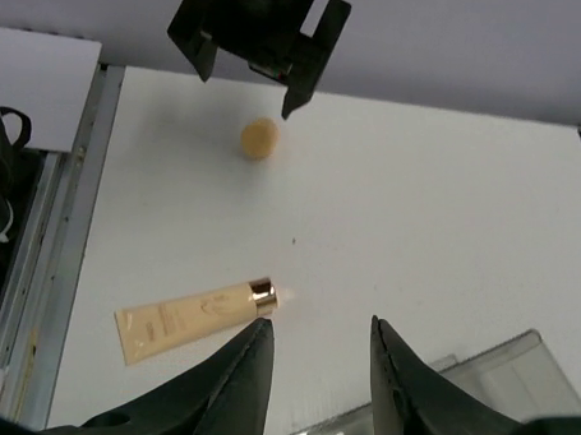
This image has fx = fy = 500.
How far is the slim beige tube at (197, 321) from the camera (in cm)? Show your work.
Real span ≈ 14.4 cm
Edges: (120, 338), (276, 304)
Span in the image = √((276 − 120)² + (338 − 304)²) = 160 px
Distance = focal length × real span ÷ span in the image = 500 × 14.4 ÷ 160 = 45.0 cm
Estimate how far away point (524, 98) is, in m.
0.782
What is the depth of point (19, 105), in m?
0.555
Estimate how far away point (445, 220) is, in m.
0.620
